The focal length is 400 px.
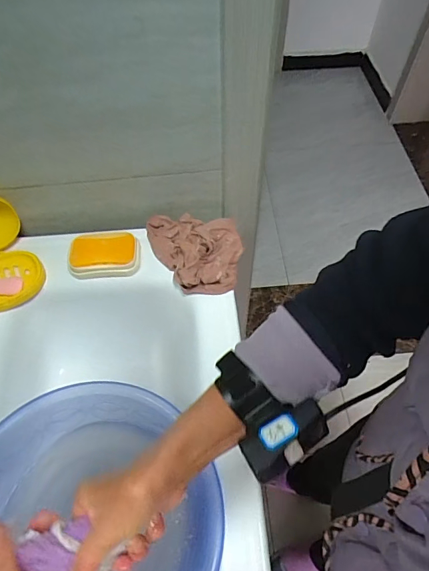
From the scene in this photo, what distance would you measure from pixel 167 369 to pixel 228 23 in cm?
51.4

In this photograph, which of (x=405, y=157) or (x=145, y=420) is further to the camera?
(x=405, y=157)

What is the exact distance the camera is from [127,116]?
0.564m

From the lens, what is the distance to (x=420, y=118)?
6.769 ft

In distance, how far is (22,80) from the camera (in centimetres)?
51.6

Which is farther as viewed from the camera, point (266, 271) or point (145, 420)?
point (266, 271)

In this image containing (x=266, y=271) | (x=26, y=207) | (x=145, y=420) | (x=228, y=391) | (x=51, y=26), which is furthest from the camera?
(x=266, y=271)

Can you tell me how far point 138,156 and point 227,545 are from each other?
1.849 feet

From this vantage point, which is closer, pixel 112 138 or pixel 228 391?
pixel 228 391

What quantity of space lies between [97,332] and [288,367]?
0.447m

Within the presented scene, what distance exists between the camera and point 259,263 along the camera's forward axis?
1.553m

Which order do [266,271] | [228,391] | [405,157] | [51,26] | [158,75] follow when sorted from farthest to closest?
1. [405,157]
2. [266,271]
3. [158,75]
4. [51,26]
5. [228,391]

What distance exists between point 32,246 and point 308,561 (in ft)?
3.353

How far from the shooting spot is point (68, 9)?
0.457 metres

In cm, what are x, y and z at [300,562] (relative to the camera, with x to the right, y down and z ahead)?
(22.6, 72.6, 102.7)

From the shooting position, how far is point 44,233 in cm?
73.0

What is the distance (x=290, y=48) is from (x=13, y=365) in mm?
2095

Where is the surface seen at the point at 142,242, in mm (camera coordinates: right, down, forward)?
(-123, -74, 685)

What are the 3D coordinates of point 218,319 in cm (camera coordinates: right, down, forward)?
(0.6, 5.7, 65.7)

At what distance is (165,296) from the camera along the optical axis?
2.201 feet

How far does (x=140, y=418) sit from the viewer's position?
1.924 feet

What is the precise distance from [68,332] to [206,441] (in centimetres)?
42.4

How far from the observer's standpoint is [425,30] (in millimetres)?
1789
